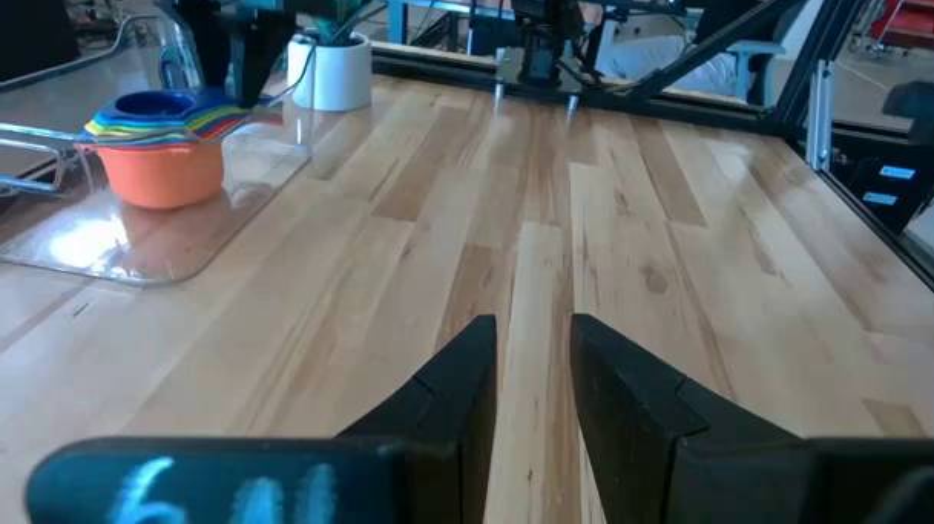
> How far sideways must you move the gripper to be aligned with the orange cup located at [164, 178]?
Left by 254 mm
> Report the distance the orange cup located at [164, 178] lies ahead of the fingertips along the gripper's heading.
264 mm
